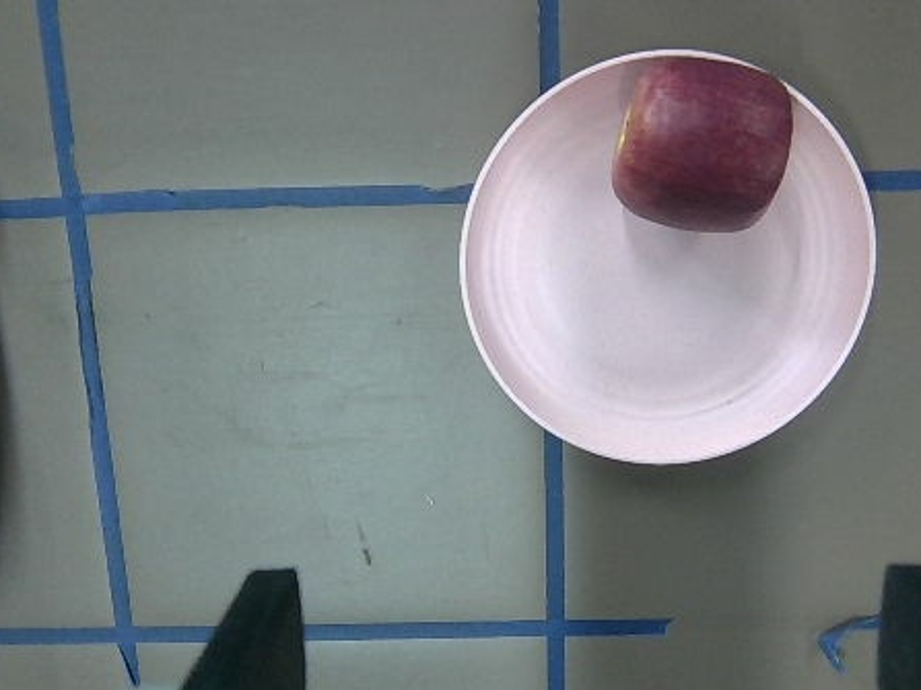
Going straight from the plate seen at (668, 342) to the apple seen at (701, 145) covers 124 mm.
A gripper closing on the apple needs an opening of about 69 mm.
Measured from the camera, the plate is 489 mm away.
